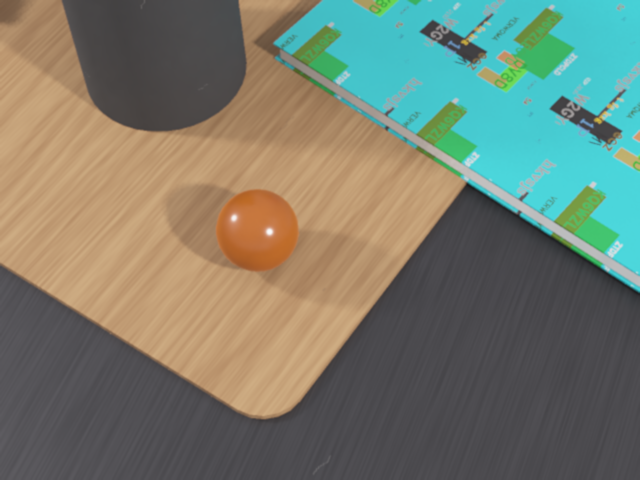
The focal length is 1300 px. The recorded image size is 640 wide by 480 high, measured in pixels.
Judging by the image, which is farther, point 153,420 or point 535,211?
point 535,211

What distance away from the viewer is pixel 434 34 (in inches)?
21.38

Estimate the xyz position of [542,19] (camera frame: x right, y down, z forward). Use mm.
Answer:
(93, -92, 545)

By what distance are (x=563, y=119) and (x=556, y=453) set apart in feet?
0.455

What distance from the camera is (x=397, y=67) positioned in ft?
1.751

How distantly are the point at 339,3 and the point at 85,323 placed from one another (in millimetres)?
177

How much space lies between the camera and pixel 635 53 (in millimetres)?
533

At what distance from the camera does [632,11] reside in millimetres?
546

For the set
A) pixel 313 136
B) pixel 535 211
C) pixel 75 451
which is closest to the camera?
pixel 75 451

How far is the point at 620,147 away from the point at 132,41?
19.2cm

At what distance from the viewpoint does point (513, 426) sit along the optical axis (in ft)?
1.495

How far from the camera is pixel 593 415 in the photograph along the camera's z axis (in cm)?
45.7

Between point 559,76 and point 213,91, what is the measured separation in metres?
0.140

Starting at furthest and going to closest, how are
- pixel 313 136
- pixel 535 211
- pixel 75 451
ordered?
pixel 313 136 > pixel 535 211 > pixel 75 451

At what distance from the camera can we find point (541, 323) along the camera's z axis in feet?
1.570

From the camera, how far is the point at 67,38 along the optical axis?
564 mm

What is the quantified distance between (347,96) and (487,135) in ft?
0.202

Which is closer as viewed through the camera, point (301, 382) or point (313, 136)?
point (301, 382)

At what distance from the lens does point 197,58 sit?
0.505 m

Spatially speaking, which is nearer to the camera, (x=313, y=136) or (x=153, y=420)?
(x=153, y=420)

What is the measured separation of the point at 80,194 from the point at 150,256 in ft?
0.140

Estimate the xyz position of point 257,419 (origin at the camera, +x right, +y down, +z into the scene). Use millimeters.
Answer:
(-22, 64, 461)

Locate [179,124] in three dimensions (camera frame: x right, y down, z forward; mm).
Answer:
(-57, -47, 530)
